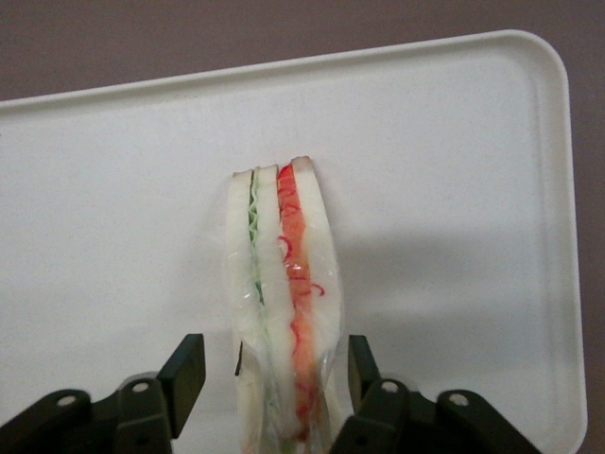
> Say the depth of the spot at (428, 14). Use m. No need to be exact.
0.21 metres.
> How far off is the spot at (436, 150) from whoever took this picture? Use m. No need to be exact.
0.21 metres.
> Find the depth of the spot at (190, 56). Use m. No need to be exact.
0.21 metres.
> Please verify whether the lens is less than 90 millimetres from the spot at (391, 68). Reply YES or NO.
NO.
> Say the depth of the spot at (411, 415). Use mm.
105 millimetres.
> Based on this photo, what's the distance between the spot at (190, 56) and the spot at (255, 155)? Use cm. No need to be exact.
7 centimetres.
